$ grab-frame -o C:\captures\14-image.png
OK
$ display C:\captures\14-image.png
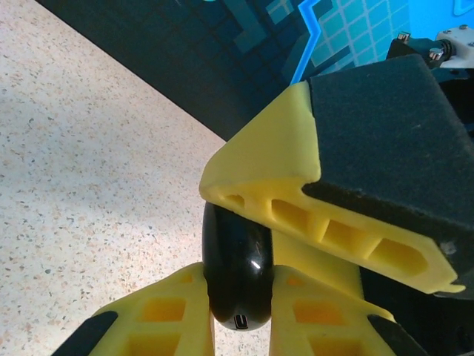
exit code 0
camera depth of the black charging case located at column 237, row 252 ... 3 inches
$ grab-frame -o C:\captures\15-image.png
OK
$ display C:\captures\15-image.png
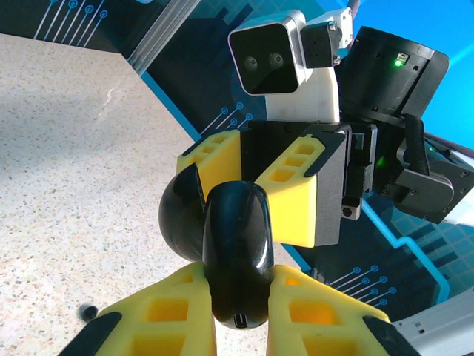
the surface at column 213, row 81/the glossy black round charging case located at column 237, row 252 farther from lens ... the surface at column 213, row 81
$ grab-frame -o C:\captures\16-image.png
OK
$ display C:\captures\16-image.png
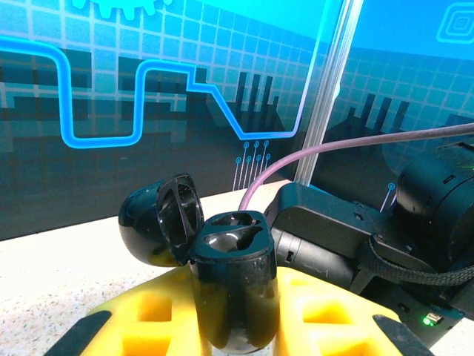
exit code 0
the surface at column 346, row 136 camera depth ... 32 inches
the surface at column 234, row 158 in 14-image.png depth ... 3 inches
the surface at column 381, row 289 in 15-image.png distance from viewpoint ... 29 inches
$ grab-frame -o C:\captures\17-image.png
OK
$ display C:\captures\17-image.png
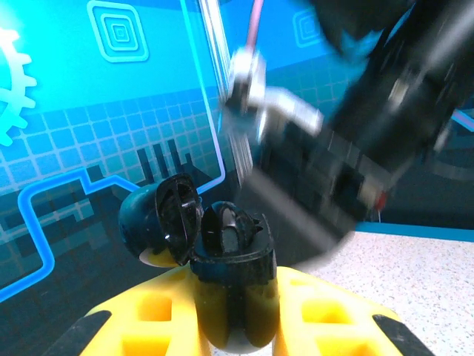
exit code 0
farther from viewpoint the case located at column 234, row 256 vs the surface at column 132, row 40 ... the surface at column 132, row 40
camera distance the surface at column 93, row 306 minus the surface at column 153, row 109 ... -5 inches
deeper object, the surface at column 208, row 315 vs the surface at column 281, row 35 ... the surface at column 281, row 35
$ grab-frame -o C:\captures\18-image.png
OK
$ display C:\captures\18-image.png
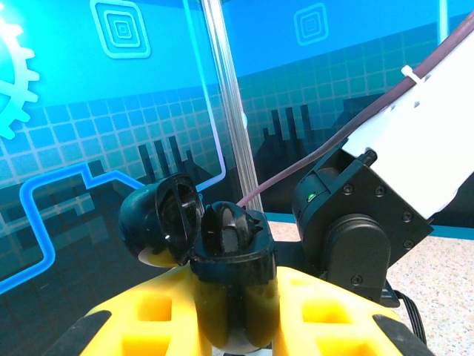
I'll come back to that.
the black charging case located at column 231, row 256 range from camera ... 3 inches
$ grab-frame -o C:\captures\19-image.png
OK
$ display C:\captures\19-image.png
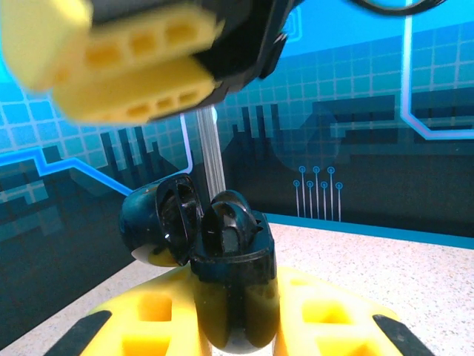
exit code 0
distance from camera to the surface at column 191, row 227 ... 3 inches
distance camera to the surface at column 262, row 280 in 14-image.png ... 3 inches
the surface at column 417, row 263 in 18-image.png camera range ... 20 inches
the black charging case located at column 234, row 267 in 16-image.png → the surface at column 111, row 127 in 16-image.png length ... 19 inches
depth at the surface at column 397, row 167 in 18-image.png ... 6 inches
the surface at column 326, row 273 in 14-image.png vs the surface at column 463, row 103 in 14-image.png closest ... the surface at column 463, row 103 in 14-image.png
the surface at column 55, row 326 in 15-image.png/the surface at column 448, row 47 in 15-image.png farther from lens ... the surface at column 448, row 47 in 15-image.png
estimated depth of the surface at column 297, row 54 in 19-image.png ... 26 inches
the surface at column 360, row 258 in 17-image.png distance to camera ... 22 inches
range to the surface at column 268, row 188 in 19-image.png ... 32 inches
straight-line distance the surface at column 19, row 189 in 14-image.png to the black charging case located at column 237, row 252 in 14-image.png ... 8 inches
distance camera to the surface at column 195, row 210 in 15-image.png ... 4 inches
